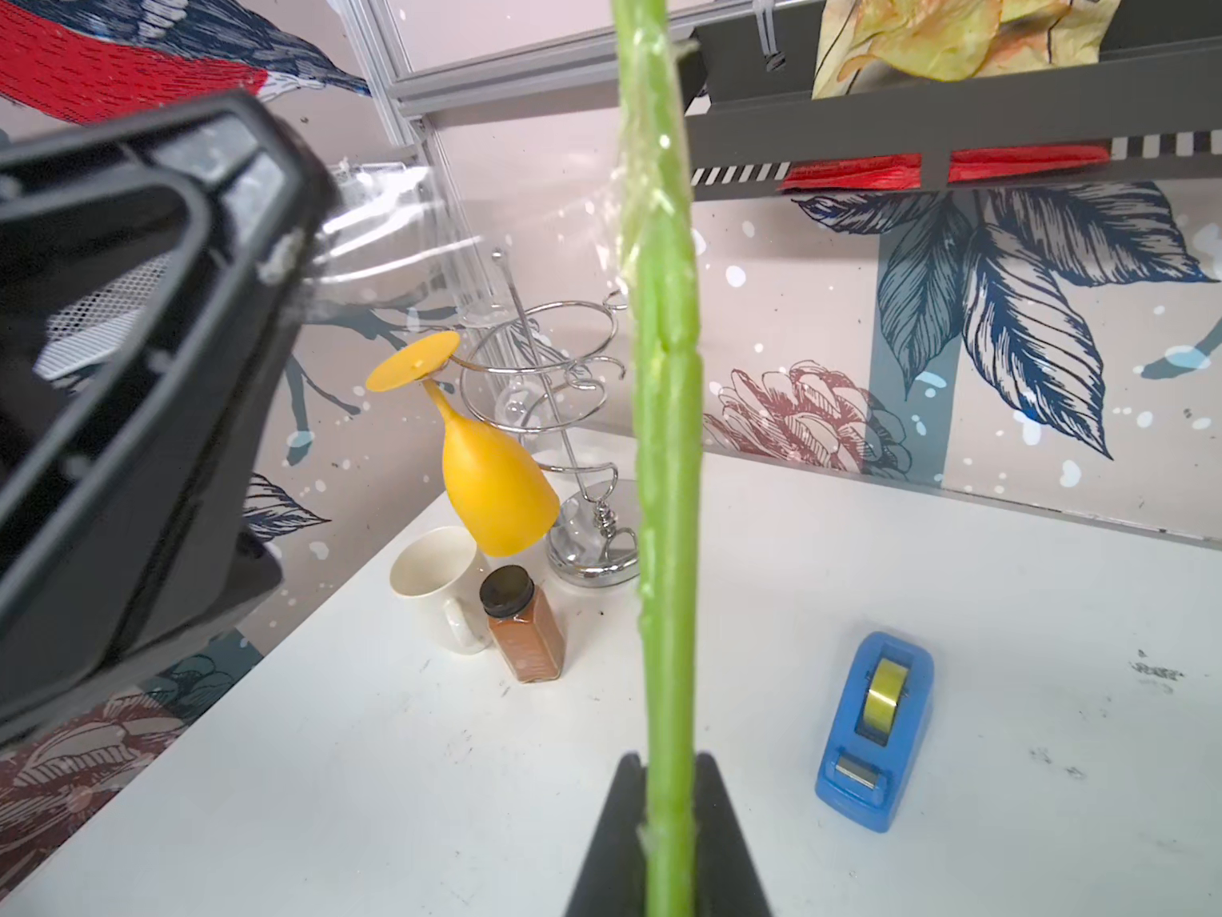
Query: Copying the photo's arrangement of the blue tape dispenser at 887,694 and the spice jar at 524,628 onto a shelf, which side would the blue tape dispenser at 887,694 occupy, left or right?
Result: right
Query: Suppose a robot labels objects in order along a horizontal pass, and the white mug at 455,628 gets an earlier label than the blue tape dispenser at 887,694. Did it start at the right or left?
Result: left
